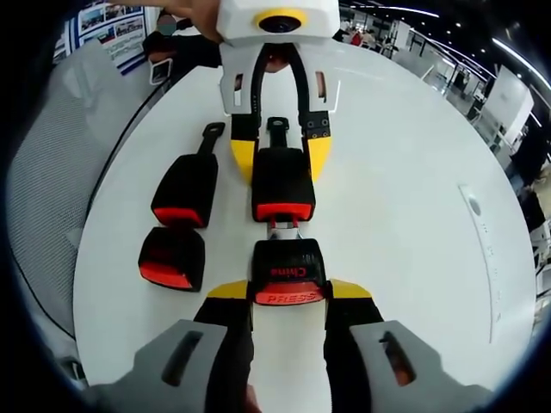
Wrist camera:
Along the camera's viewing axis, the point at 308,179 is 0.147m out.
From where the picture was taken, the point at 281,98 is about 0.270m away.
Between the point at 314,225 and the point at 318,271, the one more in the foreground is the point at 318,271.
